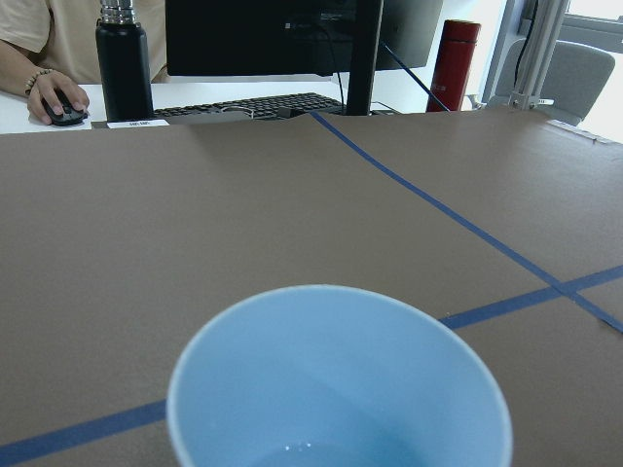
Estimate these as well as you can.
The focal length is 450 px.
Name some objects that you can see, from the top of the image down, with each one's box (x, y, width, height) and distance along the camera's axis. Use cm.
1. black bottle: [95, 0, 59, 122], 64.3 cm
2. black computer monitor: [165, 0, 276, 115], 61.8 cm
3. red thermos bottle: [426, 19, 55, 93], 76.6 cm
4. black keyboard: [155, 92, 187, 28], 95.6 cm
5. light blue cup: [166, 285, 346, 182], 16.3 cm

